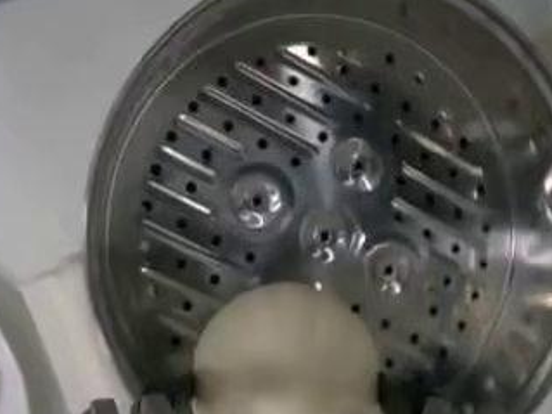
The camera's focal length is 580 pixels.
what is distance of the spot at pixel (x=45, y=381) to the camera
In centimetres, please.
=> 47.4 cm
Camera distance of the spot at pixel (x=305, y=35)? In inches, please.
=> 15.0 in
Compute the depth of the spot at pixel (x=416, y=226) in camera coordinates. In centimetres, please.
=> 39.8 cm
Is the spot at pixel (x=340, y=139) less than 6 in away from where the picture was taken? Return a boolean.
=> false
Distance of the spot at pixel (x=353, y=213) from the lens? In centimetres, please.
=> 38.9 cm
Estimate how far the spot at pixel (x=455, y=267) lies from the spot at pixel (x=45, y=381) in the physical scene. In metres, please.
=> 0.348 m
